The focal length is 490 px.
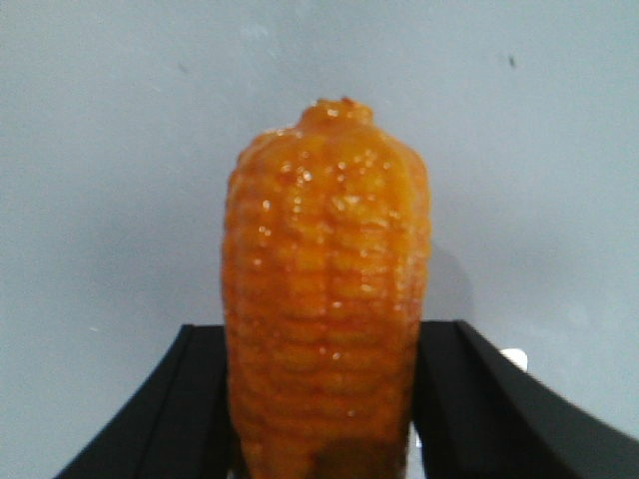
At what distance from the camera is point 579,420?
0.248 feet

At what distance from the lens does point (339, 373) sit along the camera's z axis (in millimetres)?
84

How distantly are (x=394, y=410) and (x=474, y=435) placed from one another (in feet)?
0.05

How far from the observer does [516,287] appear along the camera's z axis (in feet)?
0.49

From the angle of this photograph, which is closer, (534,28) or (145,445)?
(145,445)

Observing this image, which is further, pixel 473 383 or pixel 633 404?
pixel 633 404

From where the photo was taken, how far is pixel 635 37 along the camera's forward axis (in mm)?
138

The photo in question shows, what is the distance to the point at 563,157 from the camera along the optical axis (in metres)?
0.14

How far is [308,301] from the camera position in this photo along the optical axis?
82 mm

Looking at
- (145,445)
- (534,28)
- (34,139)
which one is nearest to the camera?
(145,445)

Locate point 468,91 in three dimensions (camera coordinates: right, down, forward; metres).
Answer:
(0.044, -0.040, 0.144)

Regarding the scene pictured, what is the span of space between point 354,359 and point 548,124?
0.324 feet

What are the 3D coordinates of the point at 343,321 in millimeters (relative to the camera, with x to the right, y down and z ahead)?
(5, 16, 83)

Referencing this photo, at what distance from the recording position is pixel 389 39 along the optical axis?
5.72 inches

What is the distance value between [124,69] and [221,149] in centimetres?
3.9

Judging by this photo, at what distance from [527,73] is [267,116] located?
0.08 metres

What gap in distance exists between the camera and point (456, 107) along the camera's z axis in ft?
0.48

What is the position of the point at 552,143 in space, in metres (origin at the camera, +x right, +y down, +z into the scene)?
(0.068, -0.025, 0.143)

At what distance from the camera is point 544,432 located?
0.07 meters

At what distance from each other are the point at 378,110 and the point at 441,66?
0.86 inches

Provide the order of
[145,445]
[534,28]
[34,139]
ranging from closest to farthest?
[145,445] → [534,28] → [34,139]

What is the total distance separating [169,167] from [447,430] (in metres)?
0.11

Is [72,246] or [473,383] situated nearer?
[473,383]
